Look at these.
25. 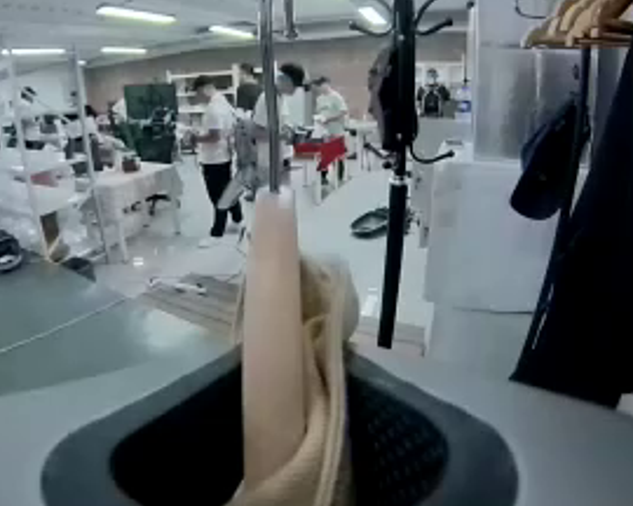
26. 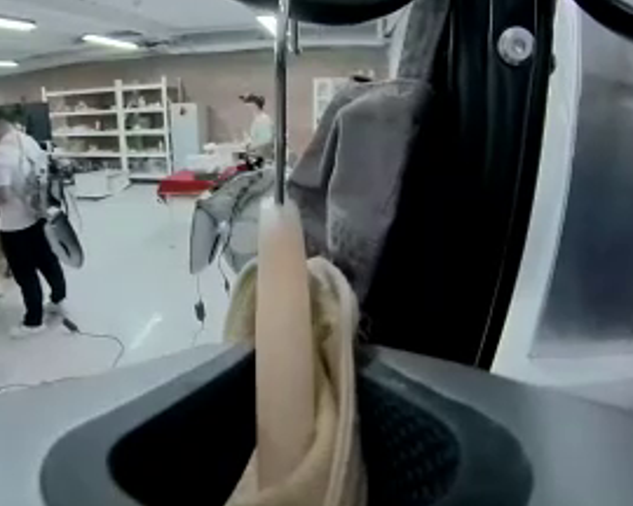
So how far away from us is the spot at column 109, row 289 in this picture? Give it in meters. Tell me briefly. Maybe 2.90 m.
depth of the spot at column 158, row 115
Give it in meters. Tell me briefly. 4.29 m from the camera.
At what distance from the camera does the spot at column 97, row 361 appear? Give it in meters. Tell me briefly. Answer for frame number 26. Around 2.12 m.
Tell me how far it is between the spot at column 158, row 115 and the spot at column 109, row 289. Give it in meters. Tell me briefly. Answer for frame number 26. That's roughly 2.63 m.
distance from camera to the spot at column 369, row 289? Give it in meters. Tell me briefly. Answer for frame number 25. About 2.74 m.
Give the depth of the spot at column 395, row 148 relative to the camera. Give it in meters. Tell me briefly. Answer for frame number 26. Approximately 0.12 m.
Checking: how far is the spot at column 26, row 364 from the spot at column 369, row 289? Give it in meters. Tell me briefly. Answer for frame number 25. 2.23 m or so.
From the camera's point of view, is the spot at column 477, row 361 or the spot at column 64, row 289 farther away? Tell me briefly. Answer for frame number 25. The spot at column 64, row 289.
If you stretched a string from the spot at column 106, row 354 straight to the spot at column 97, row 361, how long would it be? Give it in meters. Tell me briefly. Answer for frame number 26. I'd say 0.08 m.
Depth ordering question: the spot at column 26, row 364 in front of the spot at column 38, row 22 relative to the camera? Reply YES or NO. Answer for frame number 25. YES
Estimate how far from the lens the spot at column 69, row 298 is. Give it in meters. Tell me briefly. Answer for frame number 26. Around 2.70 m.
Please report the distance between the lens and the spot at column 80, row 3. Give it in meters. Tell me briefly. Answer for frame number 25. Estimated at 3.30 m.
